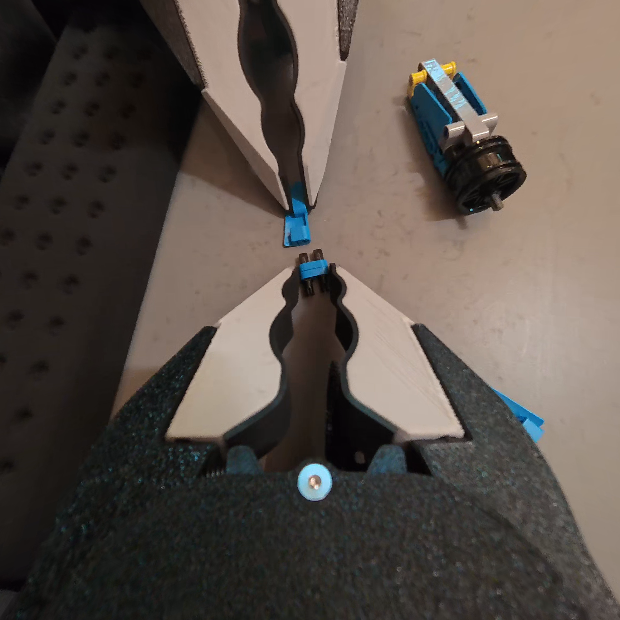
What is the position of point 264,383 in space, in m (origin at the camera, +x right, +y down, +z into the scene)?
(-0.012, 0.019, 0.076)

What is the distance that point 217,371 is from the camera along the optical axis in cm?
8.0

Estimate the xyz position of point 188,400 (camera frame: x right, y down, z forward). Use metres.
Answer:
(-0.030, 0.022, 0.072)

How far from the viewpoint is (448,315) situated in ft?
0.468

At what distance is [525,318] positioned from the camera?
13.7 centimetres

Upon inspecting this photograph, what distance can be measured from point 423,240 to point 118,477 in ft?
0.498

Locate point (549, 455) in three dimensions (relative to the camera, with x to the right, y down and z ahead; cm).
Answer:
(10.5, 6.3, 12.6)

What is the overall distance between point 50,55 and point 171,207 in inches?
5.81

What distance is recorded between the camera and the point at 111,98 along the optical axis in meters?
0.171

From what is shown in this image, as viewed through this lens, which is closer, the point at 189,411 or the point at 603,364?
the point at 189,411

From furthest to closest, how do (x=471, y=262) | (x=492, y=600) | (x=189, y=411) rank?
(x=471, y=262), (x=189, y=411), (x=492, y=600)

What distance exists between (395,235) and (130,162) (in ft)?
0.505

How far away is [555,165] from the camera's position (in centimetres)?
14.9

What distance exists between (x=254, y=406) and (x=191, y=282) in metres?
0.114

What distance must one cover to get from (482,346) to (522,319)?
2.4cm

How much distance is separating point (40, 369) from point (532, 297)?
241mm

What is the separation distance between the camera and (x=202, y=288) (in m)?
0.162

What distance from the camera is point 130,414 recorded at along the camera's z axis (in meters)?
0.069

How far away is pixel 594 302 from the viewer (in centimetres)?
13.4

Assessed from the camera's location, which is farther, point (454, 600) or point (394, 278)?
point (394, 278)

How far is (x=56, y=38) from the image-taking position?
0.199 metres

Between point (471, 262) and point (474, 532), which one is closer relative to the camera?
point (474, 532)

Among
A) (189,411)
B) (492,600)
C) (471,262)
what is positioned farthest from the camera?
(471,262)
